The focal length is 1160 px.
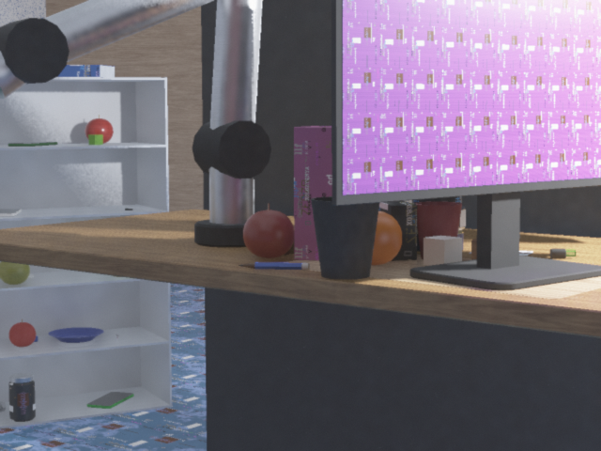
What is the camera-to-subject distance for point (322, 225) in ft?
4.812

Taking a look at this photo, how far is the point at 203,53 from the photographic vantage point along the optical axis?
249.8cm

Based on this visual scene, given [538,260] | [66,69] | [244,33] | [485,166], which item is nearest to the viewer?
[485,166]

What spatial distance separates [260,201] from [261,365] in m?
0.349

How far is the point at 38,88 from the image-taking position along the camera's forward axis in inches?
130.79

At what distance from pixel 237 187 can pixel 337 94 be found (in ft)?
1.853

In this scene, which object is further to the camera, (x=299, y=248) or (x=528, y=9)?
(x=299, y=248)

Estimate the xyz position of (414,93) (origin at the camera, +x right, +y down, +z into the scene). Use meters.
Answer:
(0.134, -0.155, 1.360)

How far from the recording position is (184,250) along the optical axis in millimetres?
1779

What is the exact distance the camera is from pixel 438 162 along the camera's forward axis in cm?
139.4

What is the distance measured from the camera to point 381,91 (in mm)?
1326

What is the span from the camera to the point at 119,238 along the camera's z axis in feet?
6.394

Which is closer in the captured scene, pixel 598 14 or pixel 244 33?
pixel 598 14

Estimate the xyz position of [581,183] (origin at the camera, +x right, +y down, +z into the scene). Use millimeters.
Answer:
(382, -57, 1576)

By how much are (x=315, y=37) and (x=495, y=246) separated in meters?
0.937

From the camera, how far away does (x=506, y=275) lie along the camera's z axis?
143.0 cm

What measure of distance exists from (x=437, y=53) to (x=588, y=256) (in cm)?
47.7
